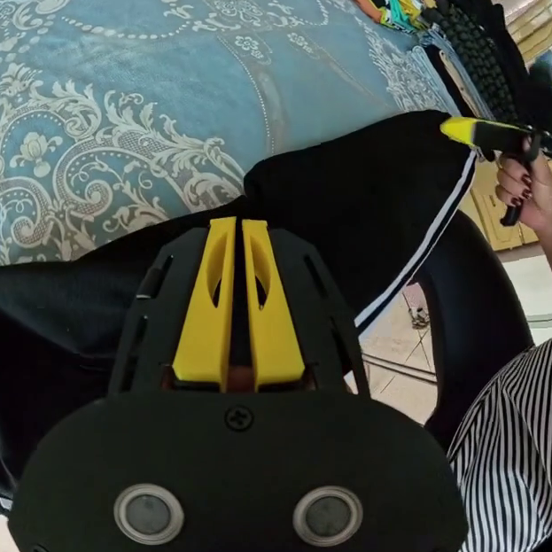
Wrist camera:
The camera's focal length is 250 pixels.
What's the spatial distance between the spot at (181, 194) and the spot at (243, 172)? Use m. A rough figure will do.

roughly 0.08 m

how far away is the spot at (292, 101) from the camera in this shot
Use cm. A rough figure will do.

That's 33 cm.

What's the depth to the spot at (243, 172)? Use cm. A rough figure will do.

Maybe 29 cm.

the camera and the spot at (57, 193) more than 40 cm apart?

nope

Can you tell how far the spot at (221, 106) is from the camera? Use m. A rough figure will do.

Estimated at 0.28 m.

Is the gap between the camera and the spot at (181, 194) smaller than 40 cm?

yep

